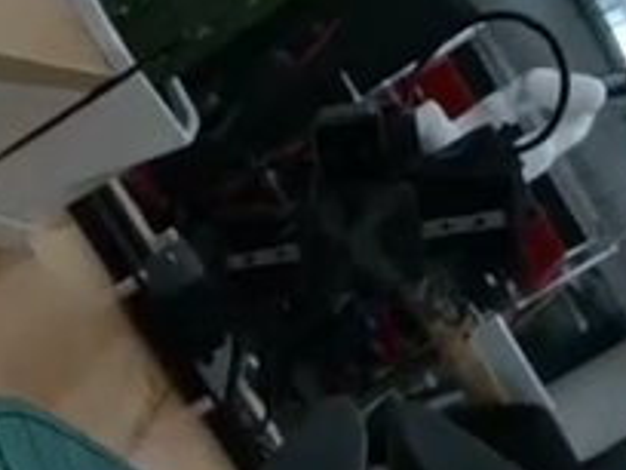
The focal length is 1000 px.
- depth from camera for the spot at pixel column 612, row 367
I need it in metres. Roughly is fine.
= 5.18
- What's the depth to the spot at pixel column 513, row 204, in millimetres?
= 597
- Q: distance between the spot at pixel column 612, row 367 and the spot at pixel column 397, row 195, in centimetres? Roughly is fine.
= 488
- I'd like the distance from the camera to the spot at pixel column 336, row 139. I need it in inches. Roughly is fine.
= 24
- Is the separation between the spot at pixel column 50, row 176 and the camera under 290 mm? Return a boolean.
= False
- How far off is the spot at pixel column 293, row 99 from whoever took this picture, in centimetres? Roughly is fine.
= 450
